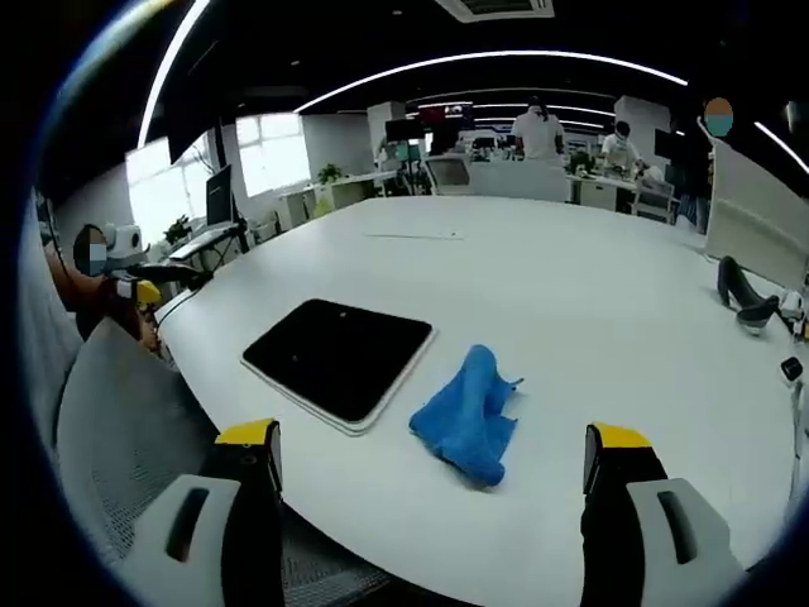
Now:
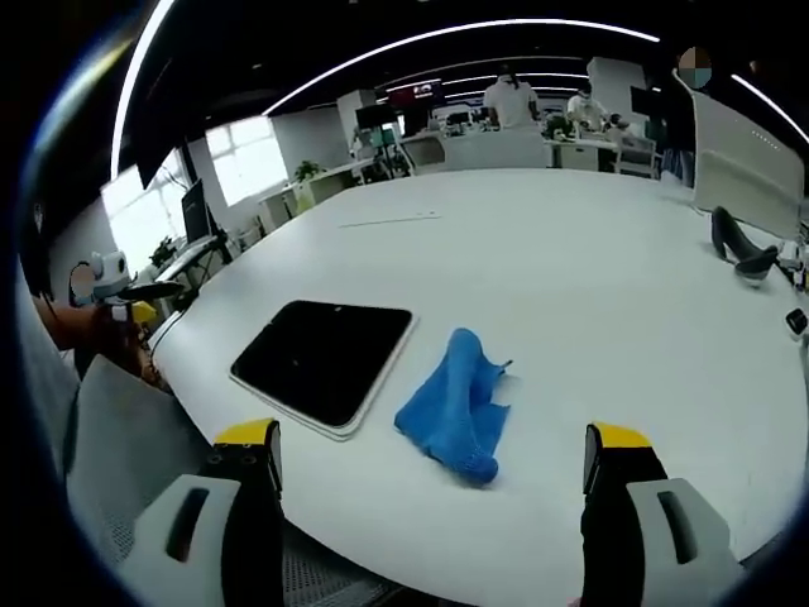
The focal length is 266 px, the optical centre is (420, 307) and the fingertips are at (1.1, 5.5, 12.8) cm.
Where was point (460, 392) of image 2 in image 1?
[475, 401]
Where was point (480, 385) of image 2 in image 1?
[494, 397]
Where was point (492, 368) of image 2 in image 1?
[504, 384]
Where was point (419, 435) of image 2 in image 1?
[432, 437]
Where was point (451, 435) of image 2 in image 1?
[465, 438]
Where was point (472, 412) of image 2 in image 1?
[485, 419]
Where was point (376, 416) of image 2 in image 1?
[390, 416]
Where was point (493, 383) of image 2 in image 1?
[505, 397]
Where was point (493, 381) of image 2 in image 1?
[505, 395]
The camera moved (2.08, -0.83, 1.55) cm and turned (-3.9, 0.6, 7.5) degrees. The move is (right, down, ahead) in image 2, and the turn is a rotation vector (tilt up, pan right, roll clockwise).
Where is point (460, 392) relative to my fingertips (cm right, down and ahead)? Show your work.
Match in image 1: (475, 401)
Lens distortion: too large to triangulate
Depth by eye ≈ 18.0 cm
Right of the camera ≈ 2.8 cm
Down from the camera ≈ 6.0 cm
From the fingertips = (right, down, depth) - fingertips = (2.8, 6.0, 18.0) - (1.1, 5.5, 12.8) = (1.7, 0.5, 5.2) cm
Is that point where the fingertips would close? no
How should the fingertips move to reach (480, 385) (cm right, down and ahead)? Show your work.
Match in image 1: (494, 397)
Lens distortion: too large to triangulate
Depth by eye ≈ 19.6 cm
Right of the camera ≈ 4.7 cm
Down from the camera ≈ 6.0 cm
From the fingertips = (right, down, depth) - fingertips = (4.7, 6.0, 19.6) - (1.1, 5.5, 12.8) = (3.6, 0.5, 6.8) cm
Is that point where the fingertips would close? no
